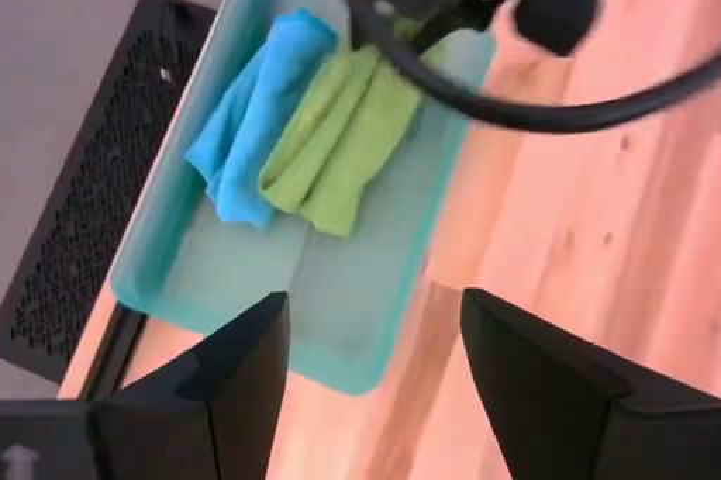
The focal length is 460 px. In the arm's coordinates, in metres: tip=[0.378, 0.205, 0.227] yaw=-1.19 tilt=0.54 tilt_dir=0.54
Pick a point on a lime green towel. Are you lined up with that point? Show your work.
Lime green towel: pixel (341, 141)
Where the gripper would land: (377, 316)
Error right in the image: about -0.022 m
Error up in the image: about 0.118 m
Image right, in the arm's axes = (cos(yaw), sin(yaw)) = (cos(-1.19), sin(-1.19)) = (0.372, -0.928)
Image up, in the arm's axes = (-sin(yaw), cos(yaw)) = (0.928, 0.372)
Move = error right * image right + error up * image up = -0.022 * (0.372, -0.928) + 0.118 * (0.928, 0.372) = (0.101, 0.064) m
New position = tip + move = (0.378, 0.205) + (0.101, 0.064) = (0.479, 0.269) m
Distance to move = sqrt(0.101^2 + 0.064^2) = 0.120 m
Lined up (within 0.02 m)? 0.120 >= 0.02, so no
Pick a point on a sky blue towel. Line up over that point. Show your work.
Sky blue towel: pixel (251, 121)
Where the gripper would land: (377, 316)
Error right in the image: about -0.081 m
Error up in the image: about 0.128 m
Image right, in the arm's axes = (cos(yaw), sin(yaw)) = (cos(-1.19), sin(-1.19)) = (0.372, -0.928)
Image up, in the arm's axes = (-sin(yaw), cos(yaw)) = (0.928, 0.372)
Move = error right * image right + error up * image up = -0.081 * (0.372, -0.928) + 0.128 * (0.928, 0.372) = (0.089, 0.123) m
New position = tip + move = (0.378, 0.205) + (0.089, 0.123) = (0.467, 0.328) m
Distance to move = sqrt(0.089^2 + 0.123^2) = 0.152 m
Lined up to begin with (within 0.02 m)? 0.152 >= 0.02, so no
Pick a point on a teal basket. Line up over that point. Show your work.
Teal basket: pixel (348, 304)
Where the gripper would land: (377, 316)
Error right in the image: about -0.020 m
Error up in the image: about 0.008 m
Image right, in the arm's axes = (cos(yaw), sin(yaw)) = (cos(-1.19), sin(-1.19)) = (0.372, -0.928)
Image up, in the arm's axes = (-sin(yaw), cos(yaw)) = (0.928, 0.372)
Move = error right * image right + error up * image up = -0.020 * (0.372, -0.928) + 0.008 * (0.928, 0.372) = (0.000, 0.022) m
New position = tip + move = (0.378, 0.205) + (0.000, 0.022) = (0.378, 0.227) m
Distance to move = sqrt(0.000^2 + 0.022^2) = 0.022 m
Lined up to begin with (within 0.02 m)? 0.022 >= 0.02, so no
